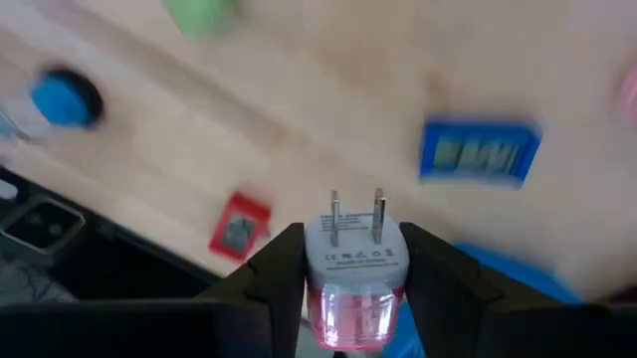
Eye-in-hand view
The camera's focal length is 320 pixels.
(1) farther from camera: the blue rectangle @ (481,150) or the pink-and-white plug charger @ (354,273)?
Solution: The blue rectangle.
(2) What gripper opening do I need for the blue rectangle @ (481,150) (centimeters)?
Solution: Approx. 3.9 cm.
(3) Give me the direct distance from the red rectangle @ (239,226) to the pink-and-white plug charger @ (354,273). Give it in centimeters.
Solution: Approx. 20.4 cm.
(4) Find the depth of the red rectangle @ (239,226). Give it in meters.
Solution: Approx. 0.271 m.
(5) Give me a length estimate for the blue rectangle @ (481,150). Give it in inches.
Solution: Approx. 2.7 in.
